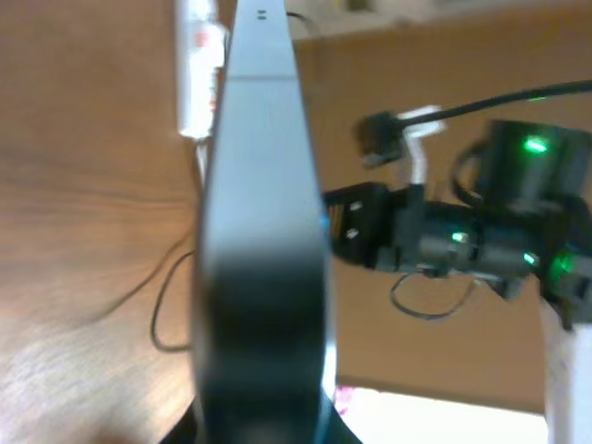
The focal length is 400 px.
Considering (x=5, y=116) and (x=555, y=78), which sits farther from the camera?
(x=555, y=78)

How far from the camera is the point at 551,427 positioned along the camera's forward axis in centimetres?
36.2

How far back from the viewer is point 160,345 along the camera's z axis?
0.506 meters

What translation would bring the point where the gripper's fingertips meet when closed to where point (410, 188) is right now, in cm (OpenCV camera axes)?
(9.0, -5.8, 20.3)

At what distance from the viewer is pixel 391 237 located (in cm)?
29.9

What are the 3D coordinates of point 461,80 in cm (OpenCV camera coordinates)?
(36.8, -31.5, 92.1)

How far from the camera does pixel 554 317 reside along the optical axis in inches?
12.83

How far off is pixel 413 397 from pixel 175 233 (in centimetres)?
69.3

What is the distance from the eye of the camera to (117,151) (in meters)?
0.417

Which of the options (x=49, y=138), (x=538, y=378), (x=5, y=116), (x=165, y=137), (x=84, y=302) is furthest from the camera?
(x=538, y=378)

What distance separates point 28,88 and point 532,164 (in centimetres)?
39.2

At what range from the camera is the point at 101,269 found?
0.394m

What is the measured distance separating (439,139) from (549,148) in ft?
2.167

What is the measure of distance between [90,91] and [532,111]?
34.15 inches

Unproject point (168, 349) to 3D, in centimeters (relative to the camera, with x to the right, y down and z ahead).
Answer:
(-17.1, 17.1, 52.4)

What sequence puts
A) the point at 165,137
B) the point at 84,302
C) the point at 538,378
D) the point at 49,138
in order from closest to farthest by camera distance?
the point at 49,138
the point at 84,302
the point at 165,137
the point at 538,378

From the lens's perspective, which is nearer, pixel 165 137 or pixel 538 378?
pixel 165 137

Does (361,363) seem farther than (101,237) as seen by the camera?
Yes

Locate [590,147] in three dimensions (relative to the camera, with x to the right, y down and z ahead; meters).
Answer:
(0.208, -0.053, 0.299)

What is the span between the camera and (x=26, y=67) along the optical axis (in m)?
0.305

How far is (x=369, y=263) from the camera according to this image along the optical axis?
1.008 feet

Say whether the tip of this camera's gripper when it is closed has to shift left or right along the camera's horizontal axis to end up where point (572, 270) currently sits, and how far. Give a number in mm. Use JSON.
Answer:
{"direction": "right", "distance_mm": 200}

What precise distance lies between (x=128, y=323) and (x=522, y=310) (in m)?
0.783

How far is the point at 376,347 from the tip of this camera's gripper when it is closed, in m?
0.901

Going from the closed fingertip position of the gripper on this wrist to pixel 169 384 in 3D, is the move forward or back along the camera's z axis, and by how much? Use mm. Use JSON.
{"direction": "back", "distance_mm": 25}

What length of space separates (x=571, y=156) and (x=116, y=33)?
43.4cm

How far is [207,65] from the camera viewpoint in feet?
1.848
